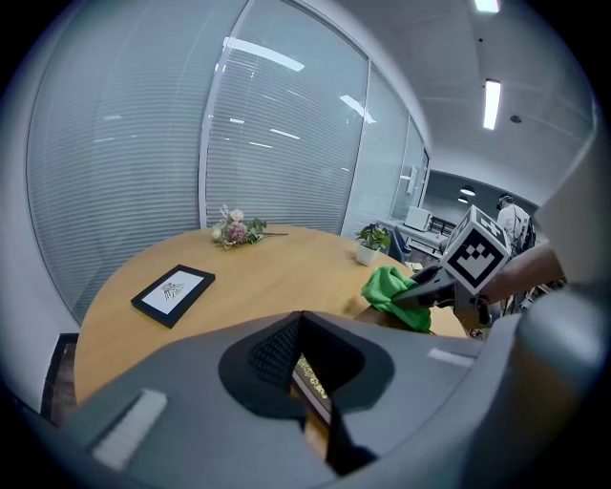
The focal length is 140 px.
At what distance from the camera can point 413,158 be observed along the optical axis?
1874 millimetres

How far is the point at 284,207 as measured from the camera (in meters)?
0.884

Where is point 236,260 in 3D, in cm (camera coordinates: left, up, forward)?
(19.4, -5.2, 39.7)

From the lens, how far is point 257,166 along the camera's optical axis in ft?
2.265

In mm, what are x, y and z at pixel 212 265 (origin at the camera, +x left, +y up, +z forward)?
(242, -63, 347)

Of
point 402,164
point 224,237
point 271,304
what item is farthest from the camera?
point 402,164

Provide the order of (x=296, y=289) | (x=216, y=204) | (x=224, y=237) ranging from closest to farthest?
(x=296, y=289) → (x=224, y=237) → (x=216, y=204)

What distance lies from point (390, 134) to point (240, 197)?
1770 mm

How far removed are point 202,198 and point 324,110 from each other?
0.924m

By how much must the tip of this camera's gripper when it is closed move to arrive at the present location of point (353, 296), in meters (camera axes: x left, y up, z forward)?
(-0.116, -0.078, 0.217)

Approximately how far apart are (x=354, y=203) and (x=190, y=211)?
1267 mm

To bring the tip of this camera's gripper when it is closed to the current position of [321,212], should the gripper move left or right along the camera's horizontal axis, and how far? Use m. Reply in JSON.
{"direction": "right", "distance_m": 0.133}

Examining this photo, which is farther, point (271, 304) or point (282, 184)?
point (282, 184)

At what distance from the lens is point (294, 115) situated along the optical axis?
673 mm

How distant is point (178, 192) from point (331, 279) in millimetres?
730

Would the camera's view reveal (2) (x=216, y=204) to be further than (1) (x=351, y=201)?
No

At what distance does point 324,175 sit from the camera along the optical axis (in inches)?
38.08

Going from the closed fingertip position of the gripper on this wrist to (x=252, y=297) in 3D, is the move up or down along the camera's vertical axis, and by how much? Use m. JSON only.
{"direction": "down", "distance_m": 0.059}

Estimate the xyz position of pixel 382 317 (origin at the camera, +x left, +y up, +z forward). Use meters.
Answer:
(-0.140, -0.133, 0.219)

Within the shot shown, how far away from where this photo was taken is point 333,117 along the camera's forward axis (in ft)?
2.669

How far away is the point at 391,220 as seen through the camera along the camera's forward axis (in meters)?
2.011

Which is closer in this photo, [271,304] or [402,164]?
[271,304]

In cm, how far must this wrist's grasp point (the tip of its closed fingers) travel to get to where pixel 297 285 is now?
23.6

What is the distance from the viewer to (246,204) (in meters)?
0.735

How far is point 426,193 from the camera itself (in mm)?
3148

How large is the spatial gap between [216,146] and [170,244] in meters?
0.475

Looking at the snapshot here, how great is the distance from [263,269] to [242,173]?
0.547 meters
